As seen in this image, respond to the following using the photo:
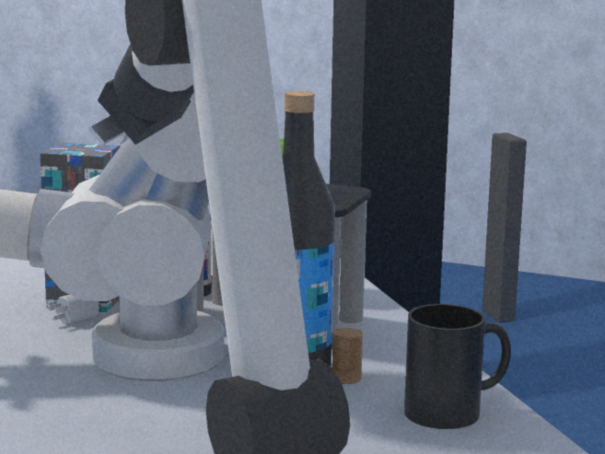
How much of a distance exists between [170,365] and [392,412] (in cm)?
23.7

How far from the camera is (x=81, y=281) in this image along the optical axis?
1290 mm

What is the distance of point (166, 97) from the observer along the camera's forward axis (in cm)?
107.5

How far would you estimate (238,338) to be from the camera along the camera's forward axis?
964mm

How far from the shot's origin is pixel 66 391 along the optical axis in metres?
1.27

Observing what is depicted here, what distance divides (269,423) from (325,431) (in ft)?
0.17

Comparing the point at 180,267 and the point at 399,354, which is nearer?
the point at 180,267

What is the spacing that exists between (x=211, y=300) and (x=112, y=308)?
0.12 meters

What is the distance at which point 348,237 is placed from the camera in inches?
57.17

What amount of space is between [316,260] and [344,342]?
0.318ft

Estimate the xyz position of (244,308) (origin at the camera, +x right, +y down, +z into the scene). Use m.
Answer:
(-0.045, 0.063, 0.959)

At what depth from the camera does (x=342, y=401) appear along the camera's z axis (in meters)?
0.97

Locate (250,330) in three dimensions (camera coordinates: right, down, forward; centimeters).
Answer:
(-4.0, 7.9, 95.9)

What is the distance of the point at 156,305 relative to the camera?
50.69 inches

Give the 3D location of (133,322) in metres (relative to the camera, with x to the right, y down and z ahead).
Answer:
(-0.177, 0.101, 1.317)

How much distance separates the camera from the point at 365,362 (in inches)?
53.52

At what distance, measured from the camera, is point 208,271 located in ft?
5.13

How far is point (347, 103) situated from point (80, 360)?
1.50 m

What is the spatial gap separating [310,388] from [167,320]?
37.7 cm
